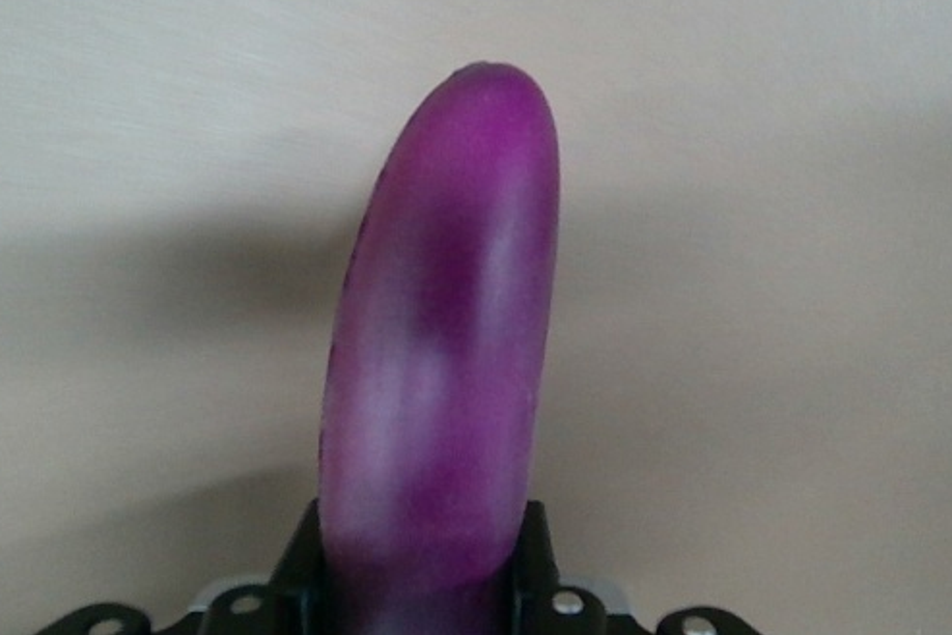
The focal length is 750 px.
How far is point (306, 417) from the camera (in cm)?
18.5
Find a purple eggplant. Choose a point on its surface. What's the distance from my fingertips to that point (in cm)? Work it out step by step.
Where the fingertips would meet: at (424, 544), depth ≈ 16.4 cm
Purple eggplant: at (447, 296), depth ≈ 10.8 cm
Ahead = object depth - fingertip depth = 10.8 - 16.4 = -5.6 cm
Right of the fingertips ≈ 0.7 cm
Down from the fingertips ≈ -5.7 cm
Straight-line distance = √(ahead² + right² + down²) = √((-5.6)² + 0.7² + (-5.7)²) = 8.0 cm
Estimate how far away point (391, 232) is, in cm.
11.1
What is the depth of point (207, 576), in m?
0.183
